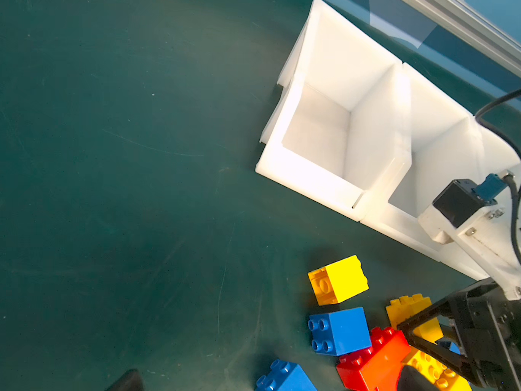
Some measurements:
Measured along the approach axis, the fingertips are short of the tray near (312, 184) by 17.4 cm.
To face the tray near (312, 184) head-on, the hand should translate 4.1 cm to the right and 0.1 cm up.
